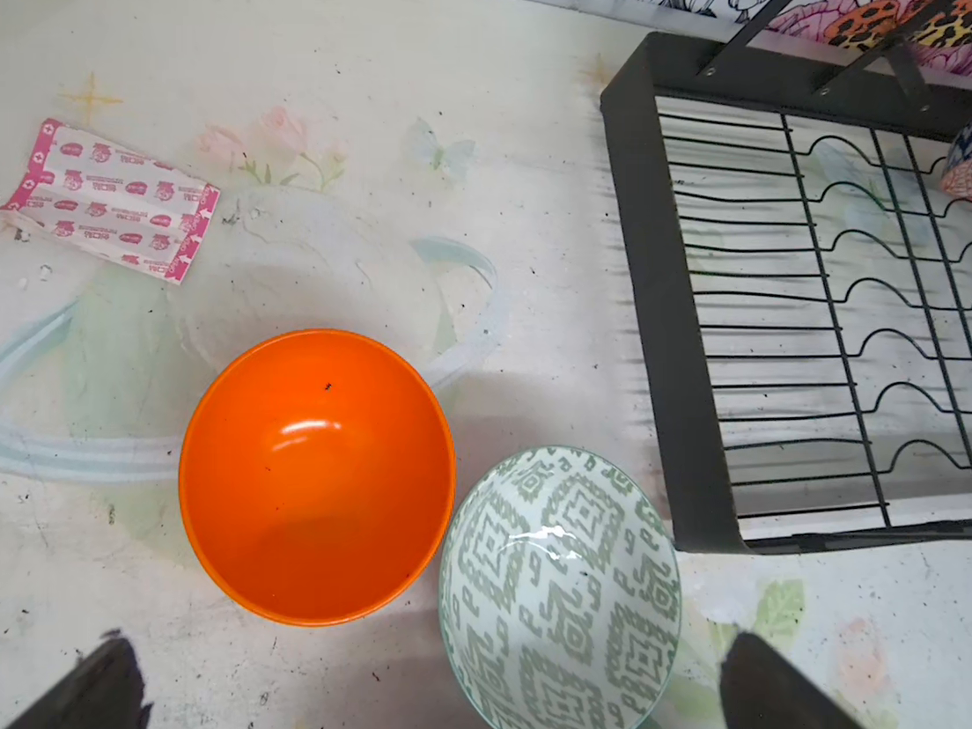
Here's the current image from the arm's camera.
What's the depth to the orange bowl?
298 millimeters

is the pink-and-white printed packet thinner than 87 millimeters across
yes

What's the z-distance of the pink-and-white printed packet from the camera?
305 millimeters

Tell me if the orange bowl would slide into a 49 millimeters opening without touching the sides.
no

